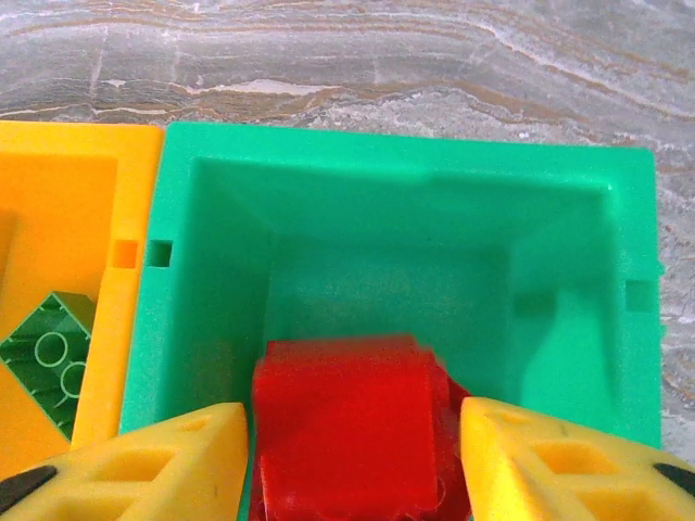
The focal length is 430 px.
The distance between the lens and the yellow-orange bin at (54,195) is 0.154 meters.
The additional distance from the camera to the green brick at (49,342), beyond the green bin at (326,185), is 0.044 meters.
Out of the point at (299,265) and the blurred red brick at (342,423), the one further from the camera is the point at (299,265).
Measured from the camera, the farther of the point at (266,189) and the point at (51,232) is the point at (51,232).
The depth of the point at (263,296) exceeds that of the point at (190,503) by 0.104 meters.
